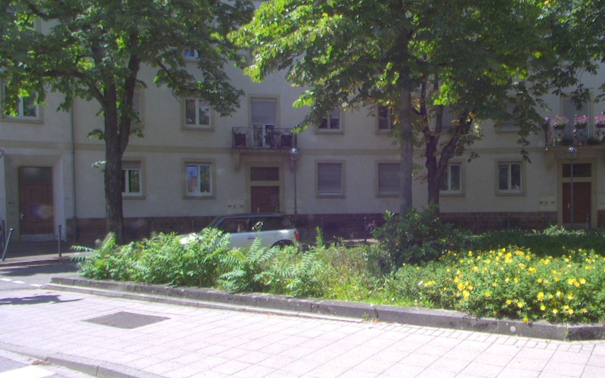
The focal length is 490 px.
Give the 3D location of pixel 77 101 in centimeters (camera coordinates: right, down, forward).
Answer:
(-795, -299, 1861)

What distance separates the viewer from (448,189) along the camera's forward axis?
23.9 meters

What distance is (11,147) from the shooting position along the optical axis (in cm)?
2109

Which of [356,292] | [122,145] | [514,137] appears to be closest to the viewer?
[356,292]

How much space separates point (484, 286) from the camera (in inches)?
204

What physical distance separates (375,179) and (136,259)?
1559 cm

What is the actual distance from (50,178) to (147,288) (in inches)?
623

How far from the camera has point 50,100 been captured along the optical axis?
21.7m

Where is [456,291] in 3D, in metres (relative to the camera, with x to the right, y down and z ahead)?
(1.83, 1.16, 5.54)

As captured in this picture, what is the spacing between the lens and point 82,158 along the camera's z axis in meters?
22.0

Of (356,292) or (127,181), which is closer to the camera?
(356,292)

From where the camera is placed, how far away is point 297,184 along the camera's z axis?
2374 cm

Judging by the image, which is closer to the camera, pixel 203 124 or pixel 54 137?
pixel 54 137

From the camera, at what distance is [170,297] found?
323 inches

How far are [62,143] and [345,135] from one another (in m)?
12.3

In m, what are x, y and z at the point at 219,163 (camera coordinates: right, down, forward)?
(-3.81, -1.10, 23.47)

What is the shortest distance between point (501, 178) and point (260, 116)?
12457 millimetres

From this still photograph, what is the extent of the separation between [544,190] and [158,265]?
65.2 ft

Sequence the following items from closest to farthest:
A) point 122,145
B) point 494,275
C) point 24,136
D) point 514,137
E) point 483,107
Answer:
point 494,275 → point 483,107 → point 122,145 → point 24,136 → point 514,137

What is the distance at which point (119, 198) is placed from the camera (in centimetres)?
1900

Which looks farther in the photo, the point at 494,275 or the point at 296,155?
the point at 296,155

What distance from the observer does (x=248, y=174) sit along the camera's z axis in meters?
23.7

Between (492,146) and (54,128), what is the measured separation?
19694mm
